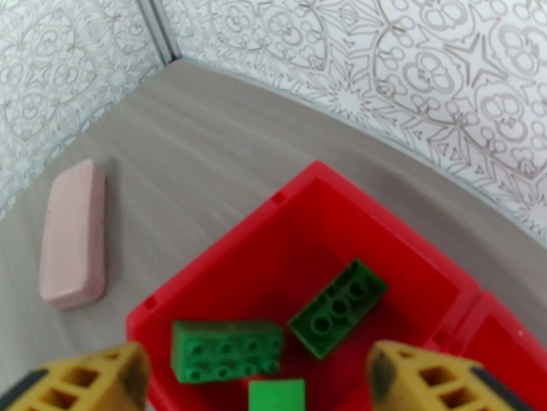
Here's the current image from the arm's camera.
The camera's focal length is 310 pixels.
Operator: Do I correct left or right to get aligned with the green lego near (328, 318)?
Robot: Easy: right.
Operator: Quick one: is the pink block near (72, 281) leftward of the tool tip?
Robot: yes
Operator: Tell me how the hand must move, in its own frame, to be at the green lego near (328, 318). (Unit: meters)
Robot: It's 0.039 meters to the right, 0.057 meters down and 0.071 meters forward in the gripper's frame.
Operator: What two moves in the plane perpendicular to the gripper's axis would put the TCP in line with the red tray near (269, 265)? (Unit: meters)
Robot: To center the red tray near (269, 265) on the tool axis, the gripper moves 0.003 meters to the right and 0.038 meters down.
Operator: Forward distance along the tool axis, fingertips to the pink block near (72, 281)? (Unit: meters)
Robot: Around 0.112 meters to go.
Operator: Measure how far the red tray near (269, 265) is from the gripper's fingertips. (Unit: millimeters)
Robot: My estimate: 109 millimeters.
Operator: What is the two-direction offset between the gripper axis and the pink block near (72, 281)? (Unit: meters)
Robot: Aligning the claw with the pink block near (72, 281) in the end effector's frame takes 0.165 meters to the left and 0.072 meters down.
